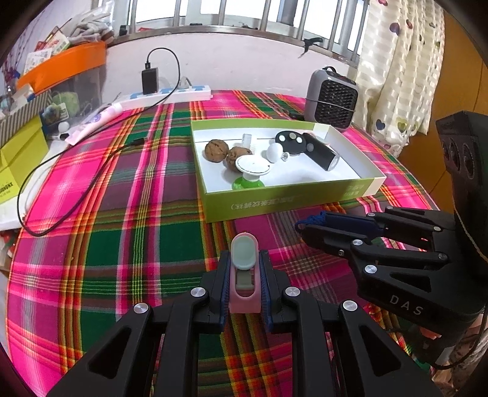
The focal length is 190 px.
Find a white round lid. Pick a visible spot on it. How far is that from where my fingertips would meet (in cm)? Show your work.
Where the fingertips would meet: pixel (243, 256), depth ≈ 13.1 cm
White round lid: pixel (251, 164), depth ≈ 17.2 cm
Forward = object depth - fingertip depth = 17.2 - 13.1 = 4.1 cm
Right of the fingertips ≈ 0.8 cm
Down from the fingertips ≈ -7.5 cm
Straight-line distance = √(forward² + right² + down²) = √(4.1² + 0.8² + (-7.5)²) = 8.6 cm
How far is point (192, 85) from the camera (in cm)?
49.5
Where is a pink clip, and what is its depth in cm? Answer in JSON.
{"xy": [239, 304], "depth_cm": 9.5}
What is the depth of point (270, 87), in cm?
56.2
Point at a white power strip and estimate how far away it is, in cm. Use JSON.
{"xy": [199, 92], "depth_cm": 37.7}
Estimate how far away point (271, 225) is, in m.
0.172
